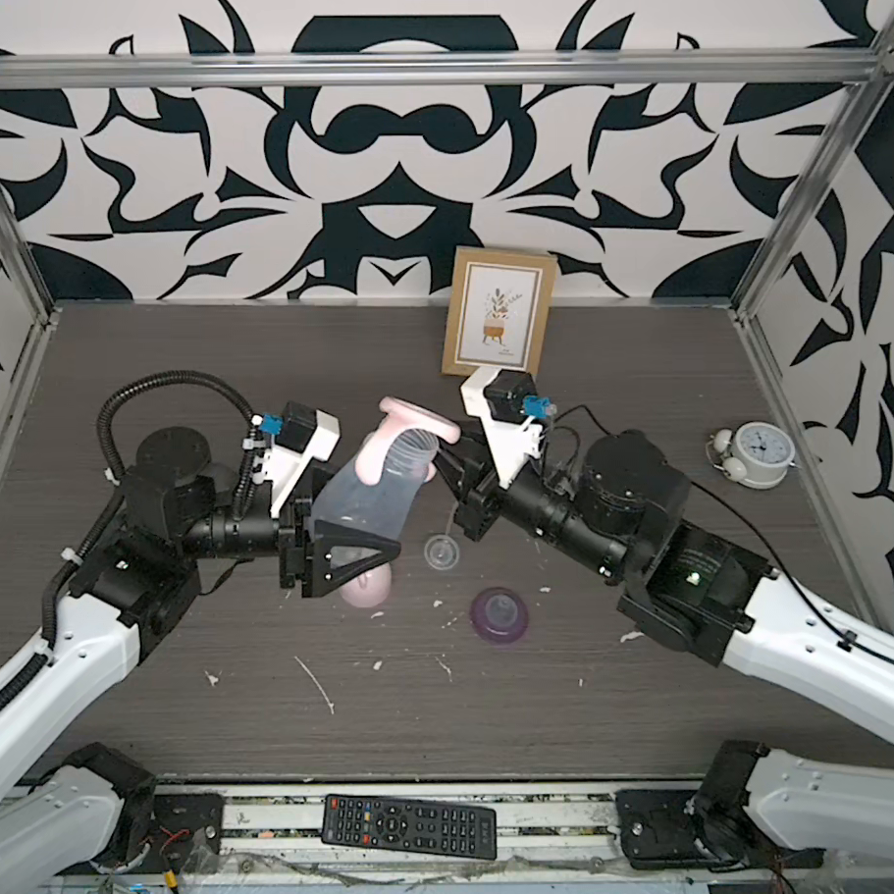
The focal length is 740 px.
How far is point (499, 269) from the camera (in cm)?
106.0
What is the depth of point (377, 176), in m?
1.094
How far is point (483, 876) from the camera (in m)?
0.735
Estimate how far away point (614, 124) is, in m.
1.014
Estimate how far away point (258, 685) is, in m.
0.854
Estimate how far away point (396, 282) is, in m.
1.246
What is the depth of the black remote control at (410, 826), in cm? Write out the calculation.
Endpoints: (319, 818), (500, 835)
True size ≈ 18.1 cm
Size in the image = √((500 - 319)² + (835 - 818)²) = 182 px
Distance = focal length × true size / size in the image = 740 × 18.1 / 182 = 73.6 cm
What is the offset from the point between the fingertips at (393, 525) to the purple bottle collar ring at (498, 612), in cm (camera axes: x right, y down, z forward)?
13.3, 14.4, 21.7
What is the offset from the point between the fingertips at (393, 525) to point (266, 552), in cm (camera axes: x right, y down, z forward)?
-10.8, 1.8, -3.0
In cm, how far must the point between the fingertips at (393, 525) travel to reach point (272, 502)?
11.4
